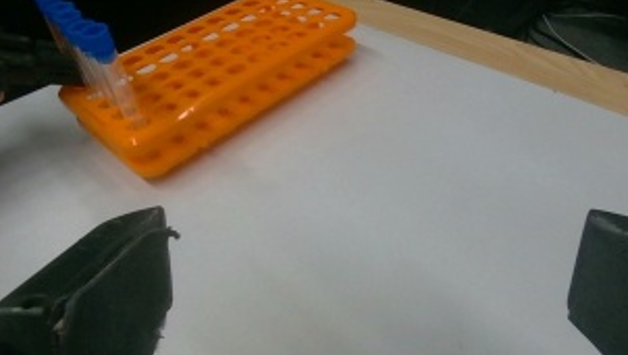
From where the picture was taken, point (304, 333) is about 24.4 centimetres away.
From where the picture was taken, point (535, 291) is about 24.5 centimetres away.
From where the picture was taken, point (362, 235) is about 28.9 centimetres away.
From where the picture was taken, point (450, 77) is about 41.1 centimetres away.
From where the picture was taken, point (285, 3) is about 45.4 centimetres away.
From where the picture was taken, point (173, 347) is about 24.7 centimetres away.
